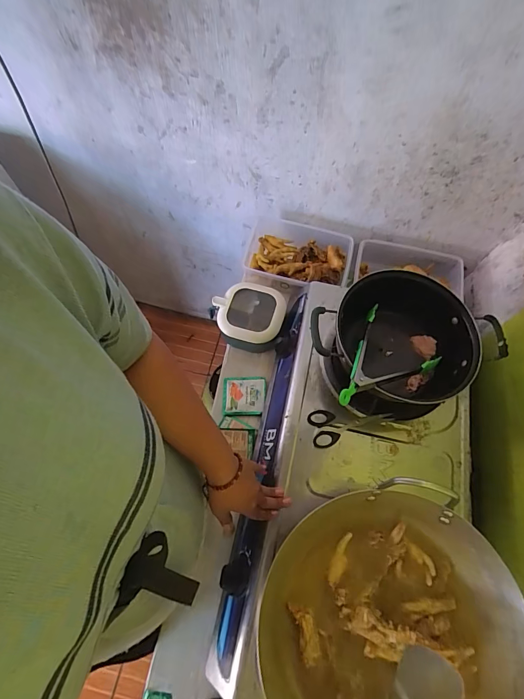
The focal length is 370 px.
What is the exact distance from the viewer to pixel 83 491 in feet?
0.75

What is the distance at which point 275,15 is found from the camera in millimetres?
582

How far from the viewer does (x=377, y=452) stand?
25.03 inches

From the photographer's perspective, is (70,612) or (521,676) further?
(521,676)

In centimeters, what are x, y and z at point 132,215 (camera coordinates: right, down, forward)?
(-36.6, -37.9, 103.4)

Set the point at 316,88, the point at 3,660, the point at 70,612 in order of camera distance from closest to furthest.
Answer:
1. the point at 3,660
2. the point at 70,612
3. the point at 316,88

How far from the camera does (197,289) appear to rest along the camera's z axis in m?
1.31

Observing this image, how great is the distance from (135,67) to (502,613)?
40.28 inches

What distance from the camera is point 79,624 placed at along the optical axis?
0.735ft

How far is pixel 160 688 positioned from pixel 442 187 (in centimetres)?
100.6

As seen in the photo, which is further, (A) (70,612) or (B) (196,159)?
(B) (196,159)

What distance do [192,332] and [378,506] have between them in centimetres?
108.0

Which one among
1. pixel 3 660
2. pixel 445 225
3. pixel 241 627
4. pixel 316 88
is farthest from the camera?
pixel 445 225

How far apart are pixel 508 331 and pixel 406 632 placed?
0.54m

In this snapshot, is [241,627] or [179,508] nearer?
[179,508]

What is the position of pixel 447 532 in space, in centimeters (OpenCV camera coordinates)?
(26.2, 25.8, 51.7)

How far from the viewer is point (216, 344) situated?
147.8 centimetres

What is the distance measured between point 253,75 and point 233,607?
2.844 ft

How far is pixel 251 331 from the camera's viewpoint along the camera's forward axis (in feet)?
2.40

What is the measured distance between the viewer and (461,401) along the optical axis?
675 millimetres

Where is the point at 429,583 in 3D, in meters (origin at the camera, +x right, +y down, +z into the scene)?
(0.232, 0.324, 0.508)

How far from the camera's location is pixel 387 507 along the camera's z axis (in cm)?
54.0

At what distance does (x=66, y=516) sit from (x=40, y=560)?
0.02 meters
